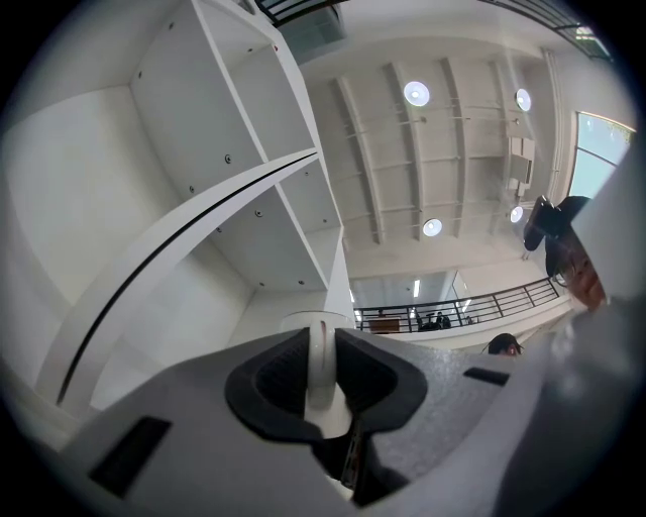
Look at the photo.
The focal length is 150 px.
From where the picture was taken, the spot at (397,176) is about fourteen feet away.
From where the picture was taken, the spot at (405,231) is about eighteen feet away.
From where the picture was taken, the spot at (440,245) is about seventeen feet away.
From where the picture was taken, the spot at (390,260) is about nineteen feet away.
From where the picture was taken, the spot at (450,208) is about fourteen feet away.
From where the picture was taken, the spot at (399,200) is about sixteen feet away.
